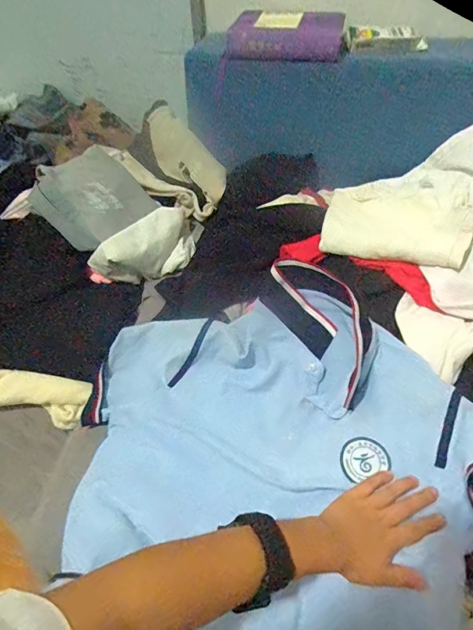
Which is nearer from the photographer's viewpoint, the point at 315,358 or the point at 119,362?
the point at 315,358

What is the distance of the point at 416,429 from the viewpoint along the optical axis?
0.46 metres

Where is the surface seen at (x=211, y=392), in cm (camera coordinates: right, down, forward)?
(-3.6, 11.1, 55.6)

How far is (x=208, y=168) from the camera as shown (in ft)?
2.49

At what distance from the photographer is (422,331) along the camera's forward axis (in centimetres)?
52.9

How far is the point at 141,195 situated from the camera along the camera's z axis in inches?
29.23

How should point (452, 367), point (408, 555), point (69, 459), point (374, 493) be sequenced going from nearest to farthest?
point (408, 555) → point (374, 493) → point (452, 367) → point (69, 459)

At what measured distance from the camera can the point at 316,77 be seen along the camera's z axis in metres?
0.66

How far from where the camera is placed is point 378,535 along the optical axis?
37.8cm

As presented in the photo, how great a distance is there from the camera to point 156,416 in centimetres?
55.0

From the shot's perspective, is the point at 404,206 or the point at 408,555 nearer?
the point at 408,555

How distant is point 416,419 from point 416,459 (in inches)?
1.83

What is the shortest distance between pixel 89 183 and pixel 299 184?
1.242ft

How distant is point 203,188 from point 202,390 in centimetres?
40.2

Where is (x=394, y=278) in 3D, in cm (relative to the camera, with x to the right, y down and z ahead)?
(22.5, -5.1, 55.2)

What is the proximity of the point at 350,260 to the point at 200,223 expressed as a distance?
31.6 cm

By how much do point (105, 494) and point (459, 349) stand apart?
1.579 feet

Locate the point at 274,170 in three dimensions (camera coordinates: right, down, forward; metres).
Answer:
(0.070, -0.269, 0.719)

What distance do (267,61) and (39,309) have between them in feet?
1.97

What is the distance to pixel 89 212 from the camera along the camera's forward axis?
2.173 feet

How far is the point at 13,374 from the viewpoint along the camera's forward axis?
62.3 centimetres

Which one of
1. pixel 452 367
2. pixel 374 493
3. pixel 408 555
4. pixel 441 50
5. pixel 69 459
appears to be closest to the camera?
pixel 408 555

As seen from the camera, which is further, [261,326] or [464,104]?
[464,104]
